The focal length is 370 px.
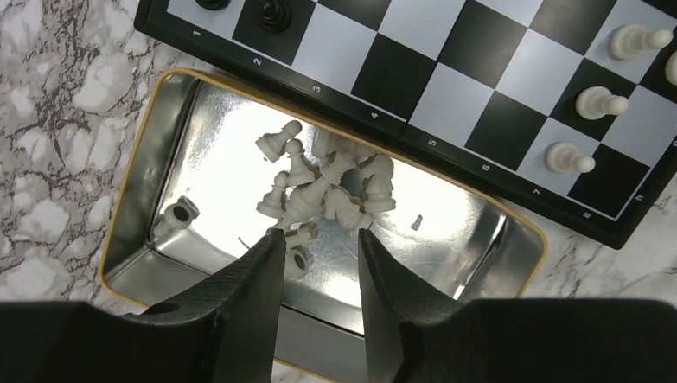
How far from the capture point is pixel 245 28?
0.18 m

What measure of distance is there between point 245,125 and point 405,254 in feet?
0.39

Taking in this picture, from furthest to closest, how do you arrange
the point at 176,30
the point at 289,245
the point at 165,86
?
the point at 289,245, the point at 176,30, the point at 165,86

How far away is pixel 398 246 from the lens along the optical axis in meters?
0.22

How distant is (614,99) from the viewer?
0.538 ft

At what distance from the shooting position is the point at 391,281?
0.296ft

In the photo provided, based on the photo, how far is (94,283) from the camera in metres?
0.23

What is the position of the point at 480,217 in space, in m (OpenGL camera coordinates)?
(0.082, -0.015, -0.216)

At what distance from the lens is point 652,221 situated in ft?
0.72

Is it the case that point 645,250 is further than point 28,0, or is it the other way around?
point 645,250

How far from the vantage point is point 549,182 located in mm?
196

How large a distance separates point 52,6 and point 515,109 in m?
0.24

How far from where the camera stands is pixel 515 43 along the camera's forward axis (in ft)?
0.58

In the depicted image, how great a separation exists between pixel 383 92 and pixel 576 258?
156 mm

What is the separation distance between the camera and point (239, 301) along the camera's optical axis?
3.07 inches

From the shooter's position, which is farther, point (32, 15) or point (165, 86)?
point (32, 15)

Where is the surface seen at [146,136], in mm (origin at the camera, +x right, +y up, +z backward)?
(-85, 24, -164)

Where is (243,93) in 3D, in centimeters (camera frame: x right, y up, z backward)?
(-3.9, 4.0, -15.3)

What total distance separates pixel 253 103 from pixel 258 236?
7.7cm

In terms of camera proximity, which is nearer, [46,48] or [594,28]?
[594,28]

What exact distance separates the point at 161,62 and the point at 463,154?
16.6 centimetres

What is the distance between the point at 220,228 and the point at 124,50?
10.9 centimetres

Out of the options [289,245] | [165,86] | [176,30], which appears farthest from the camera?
[289,245]
